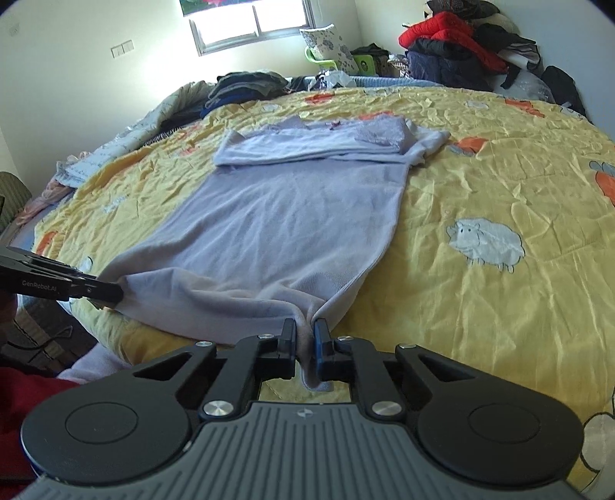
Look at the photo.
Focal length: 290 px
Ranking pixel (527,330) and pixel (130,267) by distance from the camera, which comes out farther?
The farther one is pixel (130,267).
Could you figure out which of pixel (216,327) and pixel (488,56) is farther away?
Pixel (488,56) is further.
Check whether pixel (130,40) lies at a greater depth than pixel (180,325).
Yes.
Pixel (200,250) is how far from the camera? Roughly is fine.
280 mm or so.
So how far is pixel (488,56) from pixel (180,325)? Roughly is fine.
It's about 1859 mm.
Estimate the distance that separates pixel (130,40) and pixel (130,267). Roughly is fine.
It comes to 2292 mm.
